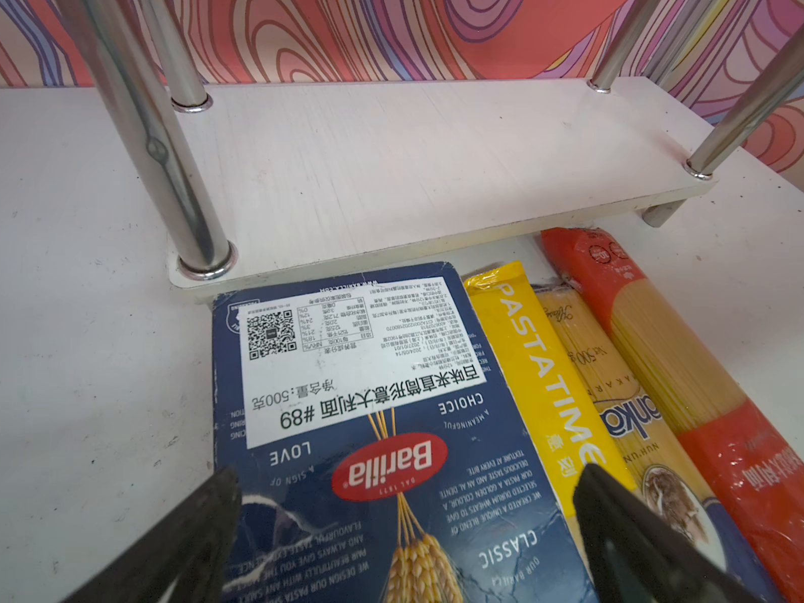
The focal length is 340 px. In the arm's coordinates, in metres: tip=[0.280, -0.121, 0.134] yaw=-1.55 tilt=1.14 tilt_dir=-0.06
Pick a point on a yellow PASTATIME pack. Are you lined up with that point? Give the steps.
Yellow PASTATIME pack: pixel (572, 438)
Spot straight below the gripper: (382, 514)
Error right in the picture ≈ 0.116 m
Error up in the picture ≈ 0.043 m
Picture right, in the arm's axes = (cos(yaw), sin(yaw)) = (cos(-1.55), sin(-1.55)) = (0.021, -1.000)
Picture up, in the arm's axes = (-sin(yaw), cos(yaw)) = (1.000, 0.021)
Move = error right * picture right + error up * picture up = 0.116 * (0.021, -1.000) + 0.043 * (1.000, 0.021) = (0.045, -0.115) m
Target = tip + move = (0.280, -0.121) + (0.045, -0.115) = (0.325, -0.236) m
Length of the move = sqrt(0.045^2 + (-0.115)^2) = 0.123 m
Lined up (within 0.02 m)? 0.123 >= 0.02, so no
